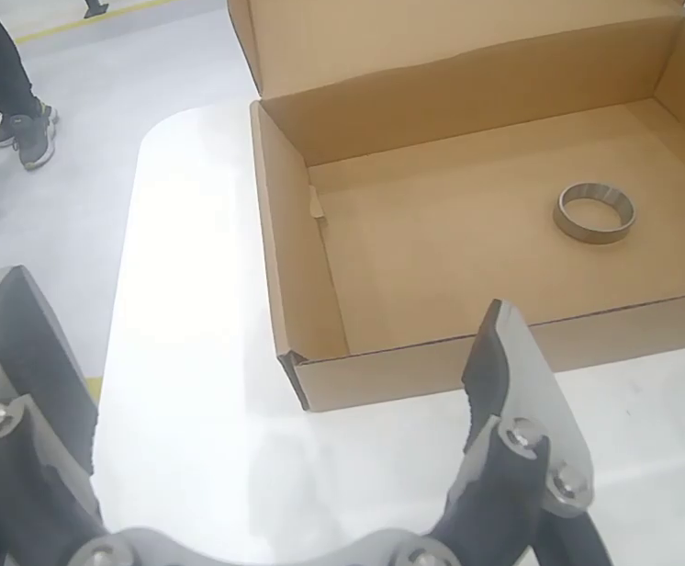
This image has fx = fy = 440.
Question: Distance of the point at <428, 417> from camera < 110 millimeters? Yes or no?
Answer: no

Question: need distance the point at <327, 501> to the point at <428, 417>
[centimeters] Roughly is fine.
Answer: About 7 centimeters, straight-line.

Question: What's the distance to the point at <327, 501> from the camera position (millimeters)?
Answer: The point at <327, 501> sits about 223 millimeters away.

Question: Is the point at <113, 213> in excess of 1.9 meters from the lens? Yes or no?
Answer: no

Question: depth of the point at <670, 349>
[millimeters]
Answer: About 256 millimeters.

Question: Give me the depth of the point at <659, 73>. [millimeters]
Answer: Roughly 360 millimeters.

